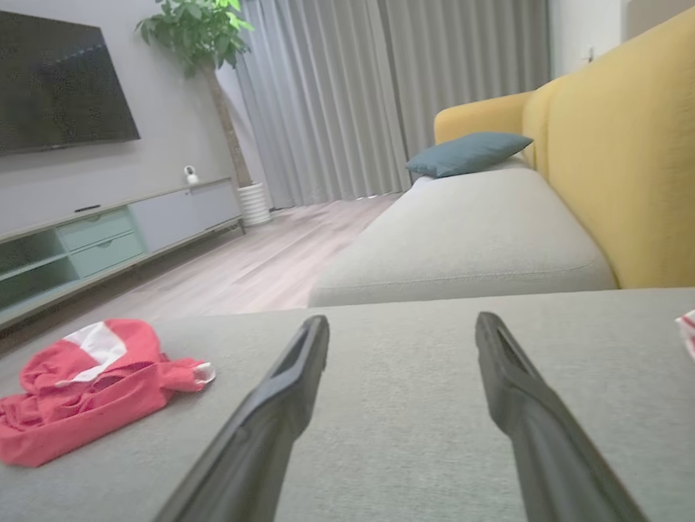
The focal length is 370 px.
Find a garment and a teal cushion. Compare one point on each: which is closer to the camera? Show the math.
Garment: pixel (102, 379), depth ≈ 34.6 cm
Teal cushion: pixel (461, 157), depth ≈ 162.2 cm
Depths: 34.6 < 162.2
Closer: garment
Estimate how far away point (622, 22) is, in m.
1.392
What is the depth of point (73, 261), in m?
1.917
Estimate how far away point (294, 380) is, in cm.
8.3
